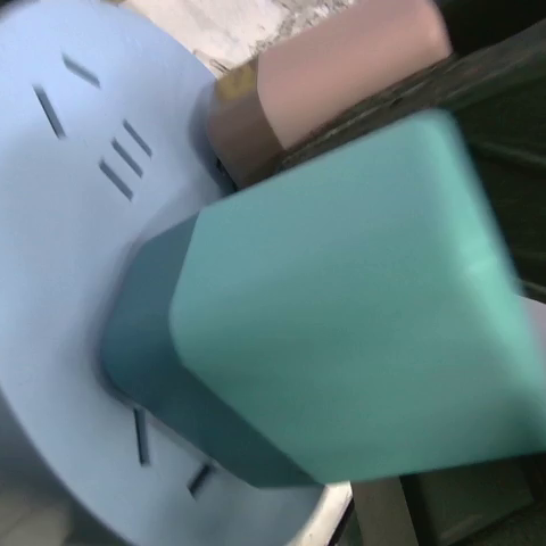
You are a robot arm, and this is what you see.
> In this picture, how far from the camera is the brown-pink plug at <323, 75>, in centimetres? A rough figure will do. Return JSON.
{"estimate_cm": 9}
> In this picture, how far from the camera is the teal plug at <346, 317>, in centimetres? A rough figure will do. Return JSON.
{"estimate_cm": 5}
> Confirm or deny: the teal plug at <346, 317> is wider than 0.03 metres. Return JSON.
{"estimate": true}
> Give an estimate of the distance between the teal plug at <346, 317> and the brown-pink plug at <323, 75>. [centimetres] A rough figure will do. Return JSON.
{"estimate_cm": 6}
